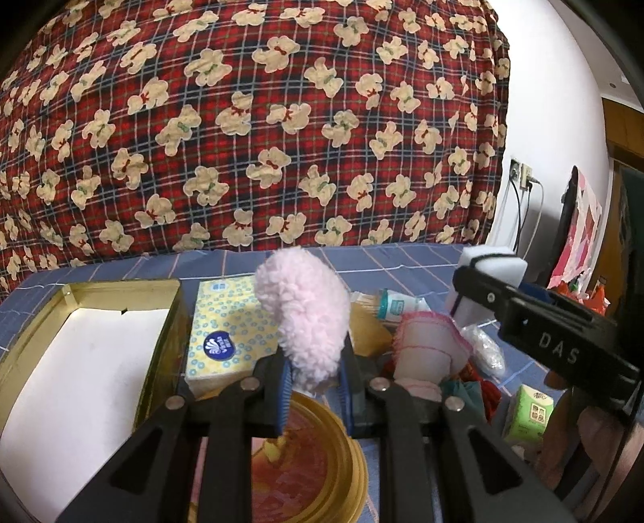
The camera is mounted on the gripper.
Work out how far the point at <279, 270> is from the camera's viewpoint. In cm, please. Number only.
10.3

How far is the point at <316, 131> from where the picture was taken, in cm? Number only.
37.0

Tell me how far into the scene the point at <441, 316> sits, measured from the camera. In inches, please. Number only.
6.5

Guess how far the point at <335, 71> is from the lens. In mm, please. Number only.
321

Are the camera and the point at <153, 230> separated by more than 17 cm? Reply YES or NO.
YES

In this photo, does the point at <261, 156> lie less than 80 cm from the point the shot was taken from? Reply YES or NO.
YES

